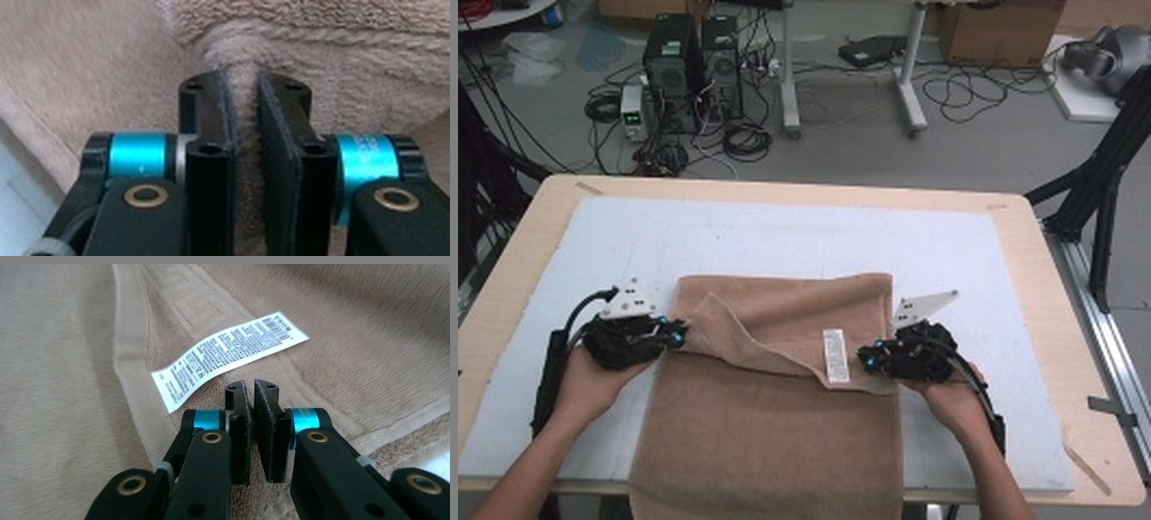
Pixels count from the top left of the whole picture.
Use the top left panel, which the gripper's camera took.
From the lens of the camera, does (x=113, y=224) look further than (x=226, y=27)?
No

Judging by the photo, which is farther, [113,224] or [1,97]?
[1,97]

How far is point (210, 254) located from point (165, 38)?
97 millimetres

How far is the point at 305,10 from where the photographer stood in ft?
0.43

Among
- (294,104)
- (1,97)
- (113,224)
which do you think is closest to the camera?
(113,224)

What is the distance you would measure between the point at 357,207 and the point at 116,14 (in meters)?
0.12

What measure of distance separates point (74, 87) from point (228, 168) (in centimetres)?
8.3

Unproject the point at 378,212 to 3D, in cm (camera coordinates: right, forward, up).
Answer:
(2.0, 7.1, -1.1)

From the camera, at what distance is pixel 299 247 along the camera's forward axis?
0.08 m

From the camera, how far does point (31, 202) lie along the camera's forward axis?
0.15 metres

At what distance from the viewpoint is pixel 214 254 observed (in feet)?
0.27

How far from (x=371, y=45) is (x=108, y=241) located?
0.311 feet

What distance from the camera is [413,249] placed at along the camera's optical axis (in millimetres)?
63

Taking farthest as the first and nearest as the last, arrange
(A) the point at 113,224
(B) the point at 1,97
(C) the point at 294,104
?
(B) the point at 1,97 → (C) the point at 294,104 → (A) the point at 113,224

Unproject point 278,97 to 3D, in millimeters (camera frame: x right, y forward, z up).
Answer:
(10, 97, 6)

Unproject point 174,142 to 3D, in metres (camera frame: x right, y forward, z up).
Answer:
(-0.009, 0.087, -0.002)

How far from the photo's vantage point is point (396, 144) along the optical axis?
8.6 cm

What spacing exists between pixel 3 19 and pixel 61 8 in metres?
0.02

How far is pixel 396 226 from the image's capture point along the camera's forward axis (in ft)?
0.22

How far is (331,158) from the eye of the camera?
80mm

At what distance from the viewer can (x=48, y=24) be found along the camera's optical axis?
0.16 m

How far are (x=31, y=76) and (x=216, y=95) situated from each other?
0.07 m
